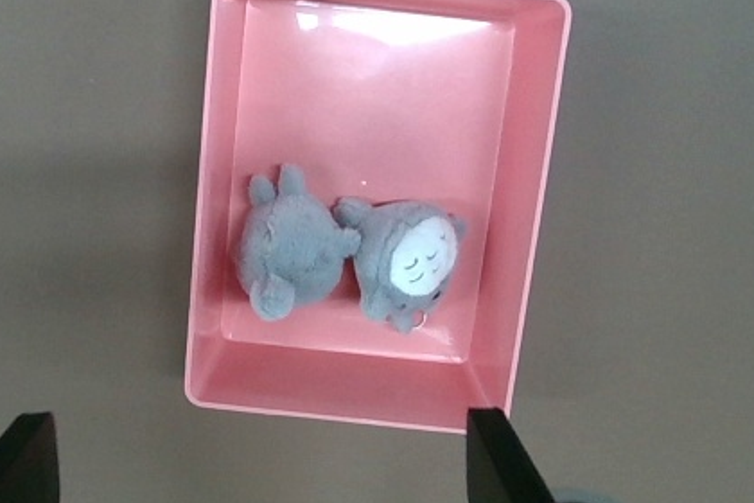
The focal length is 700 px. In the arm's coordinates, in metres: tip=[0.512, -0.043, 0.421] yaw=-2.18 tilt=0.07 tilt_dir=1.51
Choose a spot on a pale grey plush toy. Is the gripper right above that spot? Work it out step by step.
Pale grey plush toy: pixel (408, 247)
Where the gripper would land: (319, 162)
Gap right in the image: about 0.069 m
Gap up in the image: about -0.055 m
Image right, in the arm's axes = (cos(yaw), sin(yaw)) = (cos(-2.18), sin(-2.18)) = (-0.572, -0.820)
Image up, in the arm's axes = (-sin(yaw), cos(yaw)) = (0.820, -0.572)
Move = gap right * image right + gap up * image up = 0.069 * (-0.572, -0.820) + (-0.055) * (0.820, -0.572) = (-0.085, -0.025) m
Target = tip + move = (0.512, -0.043) + (-0.085, -0.025) = (0.427, -0.068) m
Length of the move = sqrt((-0.085)^2 + (-0.025)^2) = 0.089 m
Lined up (within 0.02 m)? 0.089 >= 0.02, so no
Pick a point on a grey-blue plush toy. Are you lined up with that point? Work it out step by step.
Grey-blue plush toy: pixel (293, 247)
Where the gripper would land: (319, 162)
Gap right in the image: about -0.018 m
Gap up in the image: about -0.055 m
Image right, in the arm's axes = (cos(yaw), sin(yaw)) = (cos(-2.18), sin(-2.18)) = (-0.572, -0.820)
Image up, in the arm's axes = (-sin(yaw), cos(yaw)) = (0.820, -0.572)
Move = gap right * image right + gap up * image up = -0.018 * (-0.572, -0.820) + (-0.055) * (0.820, -0.572) = (-0.035, 0.046) m
Target = tip + move = (0.512, -0.043) + (-0.035, 0.046) = (0.477, 0.003) m
Length of the move = sqrt((-0.035)^2 + 0.046^2) = 0.058 m
Lined up (within 0.02 m)? 0.058 >= 0.02, so no
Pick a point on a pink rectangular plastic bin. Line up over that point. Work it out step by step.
Pink rectangular plastic bin: pixel (401, 88)
Where the gripper would land: (319, 162)
Gap right in the image: about 0.068 m
Gap up in the image: about 0.061 m
Image right, in the arm's axes = (cos(yaw), sin(yaw)) = (cos(-2.18), sin(-2.18)) = (-0.572, -0.820)
Image up, in the arm's axes = (-sin(yaw), cos(yaw)) = (0.820, -0.572)
Move = gap right * image right + gap up * image up = 0.068 * (-0.572, -0.820) + 0.061 * (0.820, -0.572) = (0.011, -0.091) m
Target = tip + move = (0.512, -0.043) + (0.011, -0.091) = (0.523, -0.134) m
Length of the move = sqrt(0.011^2 + (-0.091)^2) = 0.092 m
Already lined up (within 0.02 m)? 0.092 >= 0.02, so no
